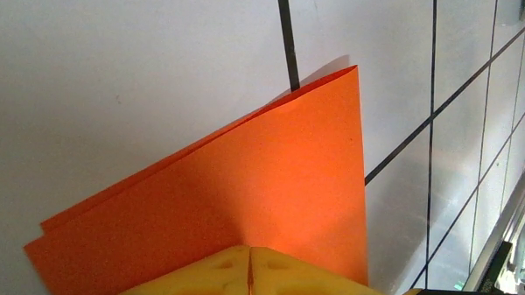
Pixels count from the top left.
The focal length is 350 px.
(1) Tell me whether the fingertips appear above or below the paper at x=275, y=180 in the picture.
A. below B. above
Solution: A
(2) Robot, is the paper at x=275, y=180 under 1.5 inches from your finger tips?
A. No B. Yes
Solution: B
